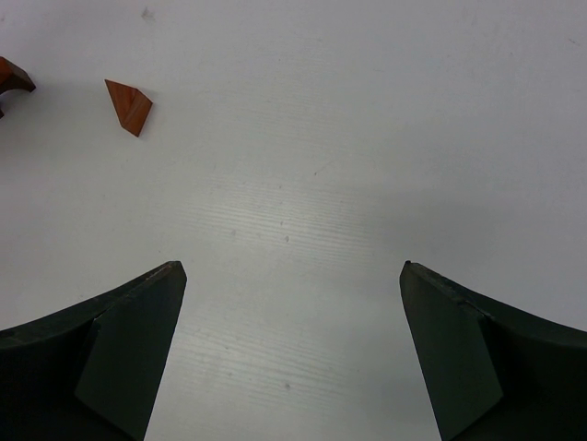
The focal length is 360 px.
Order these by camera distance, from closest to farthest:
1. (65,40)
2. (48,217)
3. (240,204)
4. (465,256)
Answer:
1. (465,256)
2. (240,204)
3. (48,217)
4. (65,40)

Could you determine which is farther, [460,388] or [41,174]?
[41,174]

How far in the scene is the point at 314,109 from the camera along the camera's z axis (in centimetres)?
35.9

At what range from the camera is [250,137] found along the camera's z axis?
1.193 ft

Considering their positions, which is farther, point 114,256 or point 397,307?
point 114,256

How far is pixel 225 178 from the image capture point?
36.1 cm

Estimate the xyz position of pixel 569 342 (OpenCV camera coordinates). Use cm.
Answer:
(4.9, 2.2, 6.4)

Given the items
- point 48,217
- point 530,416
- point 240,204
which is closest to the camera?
point 530,416

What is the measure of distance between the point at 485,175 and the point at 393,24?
17.6 cm

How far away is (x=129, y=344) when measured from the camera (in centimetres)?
10.1

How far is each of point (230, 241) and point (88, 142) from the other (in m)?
0.198

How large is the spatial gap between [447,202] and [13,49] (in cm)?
51.8

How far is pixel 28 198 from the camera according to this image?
39.0 cm

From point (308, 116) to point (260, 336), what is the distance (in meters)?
0.215

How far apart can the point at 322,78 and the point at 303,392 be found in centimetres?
29.7

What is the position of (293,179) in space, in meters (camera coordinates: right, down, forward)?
(0.000, -0.040, 0.351)

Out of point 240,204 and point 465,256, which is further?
point 240,204

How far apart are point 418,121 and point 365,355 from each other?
22.0 cm

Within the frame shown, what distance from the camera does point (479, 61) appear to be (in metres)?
0.342

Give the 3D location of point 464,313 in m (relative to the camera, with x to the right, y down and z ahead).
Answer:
(0.044, 0.024, 0.093)

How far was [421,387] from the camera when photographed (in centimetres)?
30.6

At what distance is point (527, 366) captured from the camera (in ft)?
0.224

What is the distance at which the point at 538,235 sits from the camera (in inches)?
12.26
